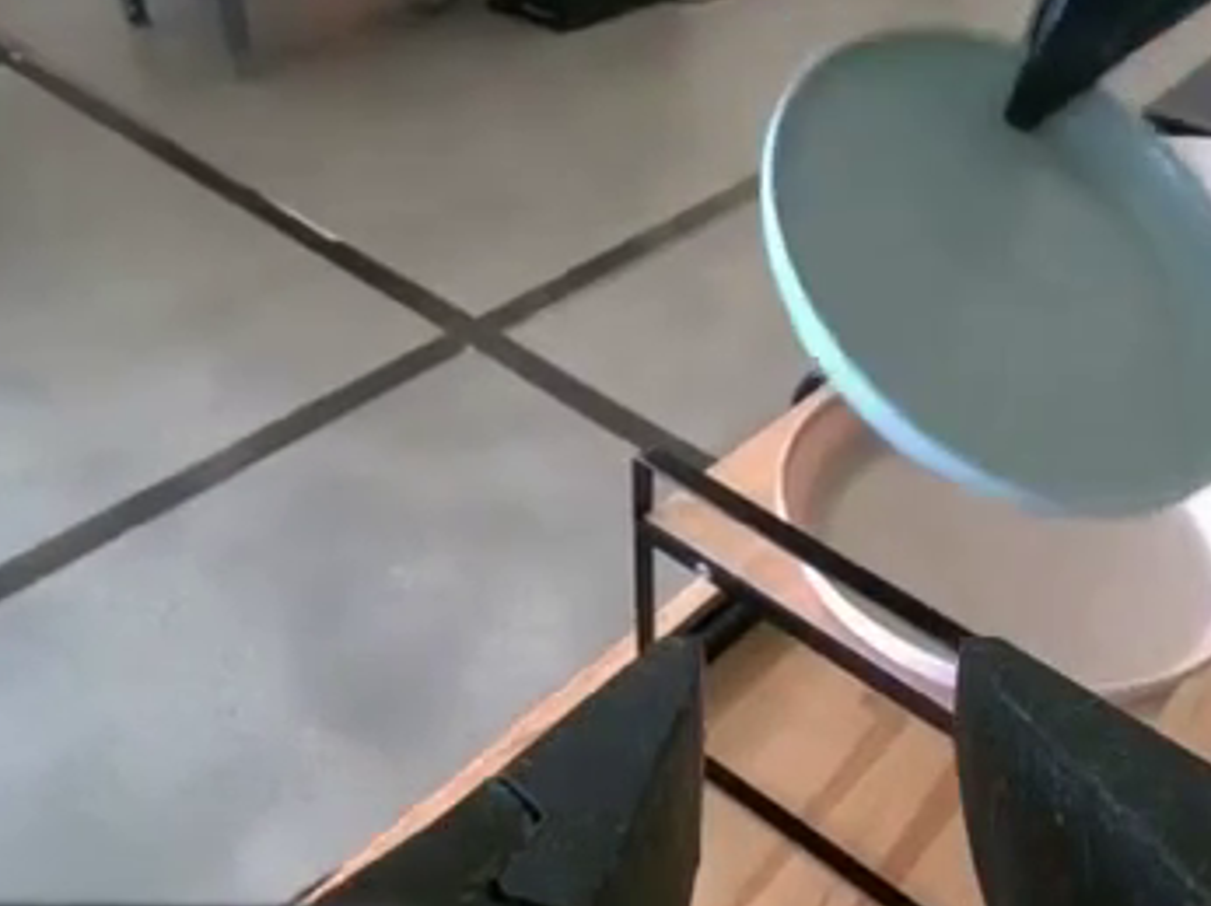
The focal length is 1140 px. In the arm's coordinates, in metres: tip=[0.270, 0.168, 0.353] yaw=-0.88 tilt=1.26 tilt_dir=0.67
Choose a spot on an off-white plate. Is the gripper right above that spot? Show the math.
Off-white plate: pixel (1121, 592)
Going straight down, the gripper lands: below the image
Offset right in the image ≈ 0.145 m
Offset up in the image ≈ 0.245 m
Image right, in the arm's axes = (cos(yaw), sin(yaw)) = (cos(-0.88), sin(-0.88)) = (0.637, -0.771)
Image up, in the arm's axes = (-sin(yaw), cos(yaw)) = (0.771, 0.637)
Move = offset right × image right + offset up × image up = 0.145 × (0.637, -0.771) + 0.245 × (0.771, 0.637) = (0.281, 0.044) m
Target = tip + move = (0.270, 0.168) + (0.281, 0.044) = (0.551, 0.212) m
Distance to move = √(0.281² + 0.044²) = 0.284 m
Lined up (within 0.02 m)? 0.284 ≥ 0.02, so no
